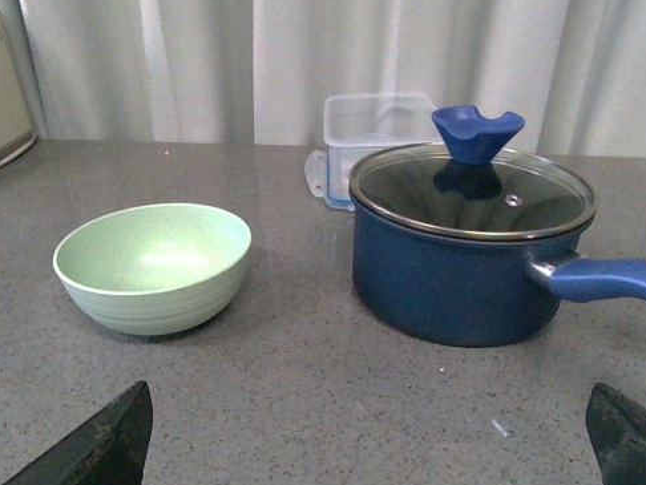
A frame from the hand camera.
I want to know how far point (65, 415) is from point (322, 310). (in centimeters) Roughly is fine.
18 cm
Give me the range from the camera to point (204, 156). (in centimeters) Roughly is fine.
72 cm
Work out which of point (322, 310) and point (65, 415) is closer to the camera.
Point (65, 415)
